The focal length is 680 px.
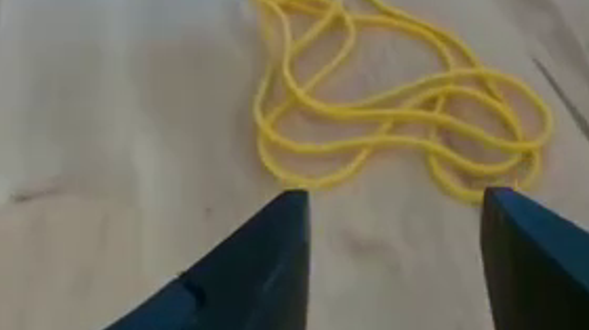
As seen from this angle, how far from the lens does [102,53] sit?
9.08 inches

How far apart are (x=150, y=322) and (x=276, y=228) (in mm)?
27

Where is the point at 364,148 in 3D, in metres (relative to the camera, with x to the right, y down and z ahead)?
(0.021, -0.005, 0.201)

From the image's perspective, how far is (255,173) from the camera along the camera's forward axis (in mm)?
196

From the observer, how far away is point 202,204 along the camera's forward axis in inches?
7.44

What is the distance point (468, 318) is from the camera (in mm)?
165

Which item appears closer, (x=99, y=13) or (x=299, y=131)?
(x=299, y=131)

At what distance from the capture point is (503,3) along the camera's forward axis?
245 millimetres

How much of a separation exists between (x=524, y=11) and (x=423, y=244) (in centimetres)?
11.0

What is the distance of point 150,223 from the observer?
7.30 inches

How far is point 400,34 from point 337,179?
6.9 centimetres

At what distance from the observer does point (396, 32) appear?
0.235 m

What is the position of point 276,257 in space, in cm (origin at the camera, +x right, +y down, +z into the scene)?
(-0.2, 1.1, 8.2)

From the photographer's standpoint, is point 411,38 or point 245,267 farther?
point 411,38

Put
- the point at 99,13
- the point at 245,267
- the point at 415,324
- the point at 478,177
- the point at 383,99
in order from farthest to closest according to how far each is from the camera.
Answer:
the point at 99,13 > the point at 383,99 > the point at 478,177 > the point at 415,324 > the point at 245,267

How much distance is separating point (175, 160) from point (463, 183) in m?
0.082

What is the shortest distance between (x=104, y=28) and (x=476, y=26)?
0.426ft

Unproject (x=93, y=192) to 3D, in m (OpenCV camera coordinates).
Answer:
(-0.054, 0.007, 0.193)

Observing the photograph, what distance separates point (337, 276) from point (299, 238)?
0.086 meters

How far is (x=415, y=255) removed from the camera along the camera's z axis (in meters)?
0.177

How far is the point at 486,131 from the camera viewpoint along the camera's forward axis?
0.203 m

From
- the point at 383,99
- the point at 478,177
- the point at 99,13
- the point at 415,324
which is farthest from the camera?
the point at 99,13
